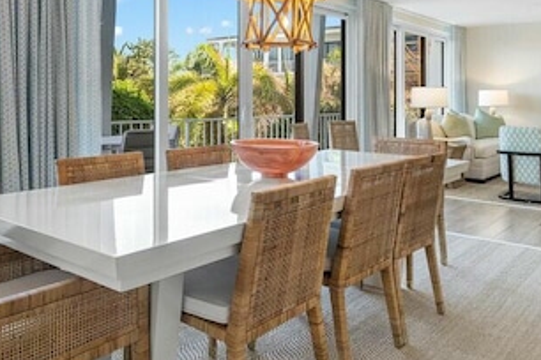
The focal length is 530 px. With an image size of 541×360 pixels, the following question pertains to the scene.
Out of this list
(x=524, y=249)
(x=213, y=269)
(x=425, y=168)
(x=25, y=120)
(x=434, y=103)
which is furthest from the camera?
(x=434, y=103)

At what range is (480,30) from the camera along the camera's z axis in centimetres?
912

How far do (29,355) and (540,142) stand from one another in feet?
17.4

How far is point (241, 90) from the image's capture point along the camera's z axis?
511 cm

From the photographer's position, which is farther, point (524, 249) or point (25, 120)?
point (524, 249)

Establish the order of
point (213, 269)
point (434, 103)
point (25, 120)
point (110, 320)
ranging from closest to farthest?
point (110, 320)
point (213, 269)
point (25, 120)
point (434, 103)

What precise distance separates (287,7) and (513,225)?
11.2 ft

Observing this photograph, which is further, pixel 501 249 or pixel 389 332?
pixel 501 249

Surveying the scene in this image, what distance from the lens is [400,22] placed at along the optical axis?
7.47m

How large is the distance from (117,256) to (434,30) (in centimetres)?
815

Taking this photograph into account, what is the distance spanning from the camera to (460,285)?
10.9ft

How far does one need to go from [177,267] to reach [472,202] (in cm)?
485

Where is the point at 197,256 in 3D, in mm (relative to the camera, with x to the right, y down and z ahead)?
(-213, 217, 1620)

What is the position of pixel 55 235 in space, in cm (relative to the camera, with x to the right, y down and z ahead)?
(-61, 15, 158)

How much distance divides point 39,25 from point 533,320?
3291 millimetres

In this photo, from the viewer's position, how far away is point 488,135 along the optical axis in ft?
25.9

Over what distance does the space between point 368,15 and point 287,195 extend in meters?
5.27

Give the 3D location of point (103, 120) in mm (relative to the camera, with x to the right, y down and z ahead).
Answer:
(-1343, -493, 4321)

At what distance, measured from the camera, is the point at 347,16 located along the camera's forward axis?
6370 mm

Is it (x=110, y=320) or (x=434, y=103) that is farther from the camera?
(x=434, y=103)

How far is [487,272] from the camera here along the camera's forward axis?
3539mm

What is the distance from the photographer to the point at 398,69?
7.99m

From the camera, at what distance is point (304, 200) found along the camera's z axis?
1.77 meters
